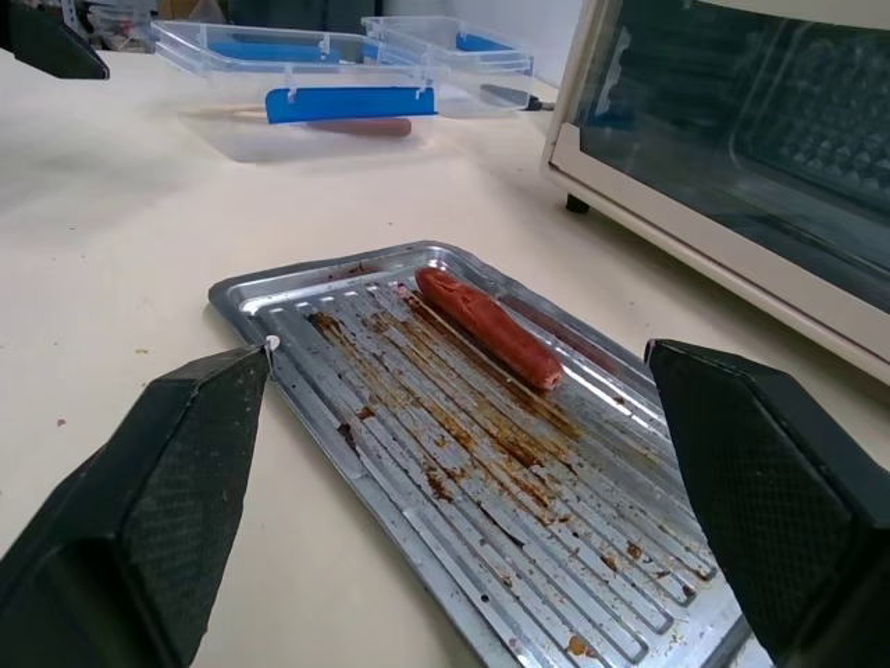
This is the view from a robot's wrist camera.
Compared to 0.9 centimeters, is the sausage wider? Return a boolean.
true
Estimate depth: the sausage. (Unit: centimeters) No need to be exact. Reply in plain English.
Depth: 25 centimeters.
